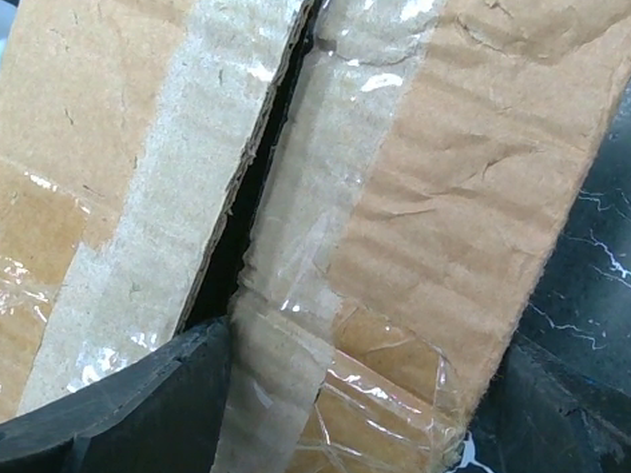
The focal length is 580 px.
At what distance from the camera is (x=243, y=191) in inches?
5.49

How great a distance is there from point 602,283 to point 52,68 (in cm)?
25.6

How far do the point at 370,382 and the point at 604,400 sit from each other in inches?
2.01

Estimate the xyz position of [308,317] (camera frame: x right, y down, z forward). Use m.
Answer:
(-0.001, 0.018, 0.131)

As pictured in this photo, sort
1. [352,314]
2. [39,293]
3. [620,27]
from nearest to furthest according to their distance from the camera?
1. [620,27]
2. [352,314]
3. [39,293]

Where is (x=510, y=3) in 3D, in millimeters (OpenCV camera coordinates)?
(39, -47, 114)

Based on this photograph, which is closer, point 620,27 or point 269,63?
point 620,27

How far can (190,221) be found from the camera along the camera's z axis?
136 millimetres

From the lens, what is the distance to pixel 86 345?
5.75 inches

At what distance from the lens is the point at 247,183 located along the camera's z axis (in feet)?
0.457

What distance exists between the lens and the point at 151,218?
0.140 m

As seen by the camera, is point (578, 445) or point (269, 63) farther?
point (269, 63)

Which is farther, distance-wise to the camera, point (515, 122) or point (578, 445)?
point (515, 122)

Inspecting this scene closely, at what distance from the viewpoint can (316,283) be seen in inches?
5.14

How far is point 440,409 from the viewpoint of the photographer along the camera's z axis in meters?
0.119

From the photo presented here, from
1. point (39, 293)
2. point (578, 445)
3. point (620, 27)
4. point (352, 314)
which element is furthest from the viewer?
point (39, 293)

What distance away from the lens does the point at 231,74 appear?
0.432ft

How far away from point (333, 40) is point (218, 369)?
78mm

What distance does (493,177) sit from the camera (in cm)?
11.6

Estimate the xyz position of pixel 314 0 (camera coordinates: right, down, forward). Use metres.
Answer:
(0.000, -0.051, 0.128)

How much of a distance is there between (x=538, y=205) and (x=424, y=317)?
3.3 centimetres

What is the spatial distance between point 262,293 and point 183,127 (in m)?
0.042

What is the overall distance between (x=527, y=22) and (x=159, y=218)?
0.091 m
